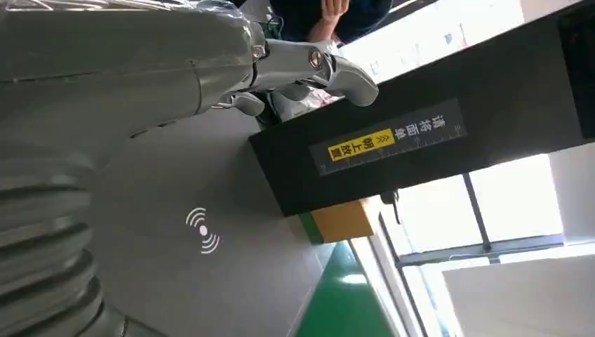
Point (x=429, y=72) is how far from the camera? (Unit: m) Roughly is fine.
Answer: Approx. 0.38 meters
What is the distance between the camera and point (x=332, y=114)? (Unit: m) Roughly is fine.
Answer: Approx. 0.44 meters
Can you measure point (x=391, y=160) to point (x=332, y=114)? (Unit: m) Roughly is fine.
Answer: Approx. 0.11 meters
Of the two, point (x=323, y=220) and point (x=450, y=72), which one is farther back?
Answer: Point (x=323, y=220)
Where along the depth axis is point (x=577, y=95), counting from the camera? (Unit: m) Roughly is fine.
Answer: Approx. 0.33 meters
